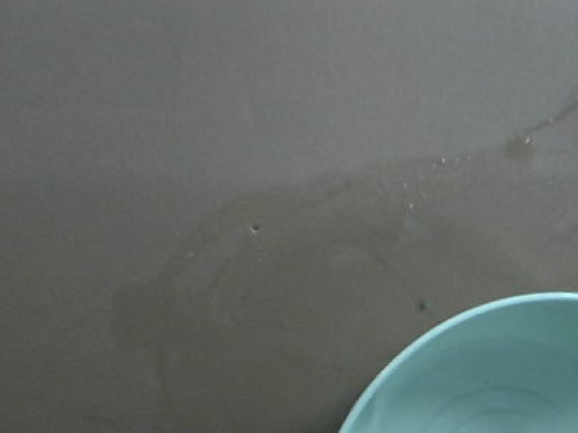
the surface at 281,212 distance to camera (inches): 8.0
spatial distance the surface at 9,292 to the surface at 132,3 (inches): 3.7
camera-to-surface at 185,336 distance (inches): 7.9
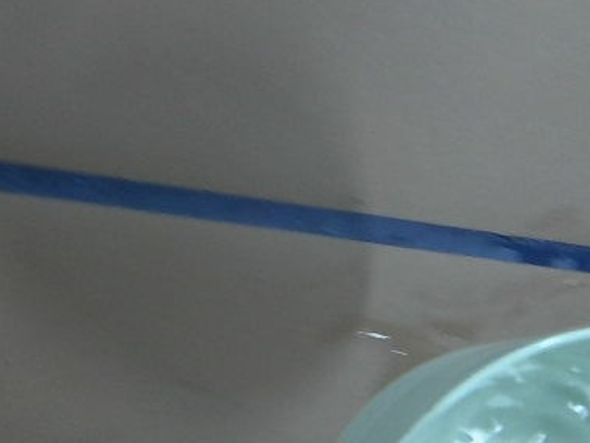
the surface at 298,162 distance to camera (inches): 10.1
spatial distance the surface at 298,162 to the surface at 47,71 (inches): 3.5
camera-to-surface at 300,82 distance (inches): 10.0
